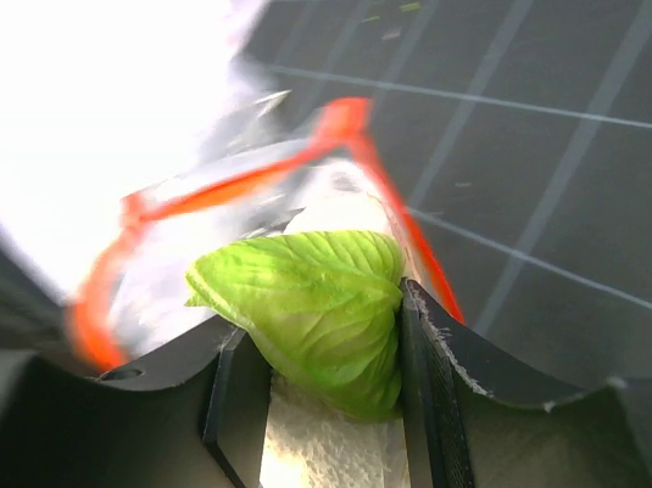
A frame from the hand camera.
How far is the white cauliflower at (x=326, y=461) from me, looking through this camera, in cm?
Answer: 12.4 cm
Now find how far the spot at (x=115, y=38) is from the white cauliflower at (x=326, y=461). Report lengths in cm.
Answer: 68.3 cm
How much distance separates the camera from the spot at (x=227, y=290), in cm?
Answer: 10.4 cm
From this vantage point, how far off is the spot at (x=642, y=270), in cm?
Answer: 26.5 cm
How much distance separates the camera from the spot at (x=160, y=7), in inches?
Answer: 26.1 in
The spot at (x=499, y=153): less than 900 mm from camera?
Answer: yes
